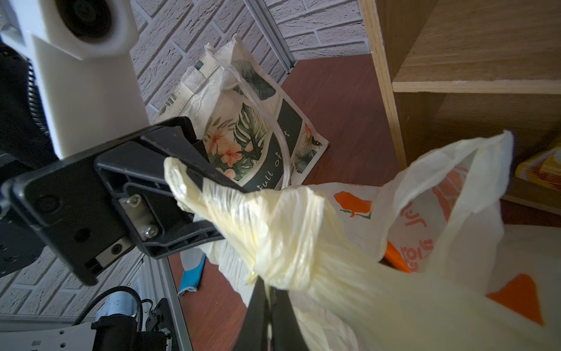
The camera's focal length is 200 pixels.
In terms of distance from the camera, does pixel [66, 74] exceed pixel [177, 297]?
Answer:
No
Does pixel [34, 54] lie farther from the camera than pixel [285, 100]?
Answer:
No
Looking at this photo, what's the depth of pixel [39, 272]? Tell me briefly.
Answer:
Pixel [39, 272] sits about 50.8 cm away.
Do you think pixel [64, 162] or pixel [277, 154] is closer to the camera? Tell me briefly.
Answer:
The nearer one is pixel [64, 162].
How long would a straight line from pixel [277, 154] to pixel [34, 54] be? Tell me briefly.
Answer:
That's roughly 25.5 cm.
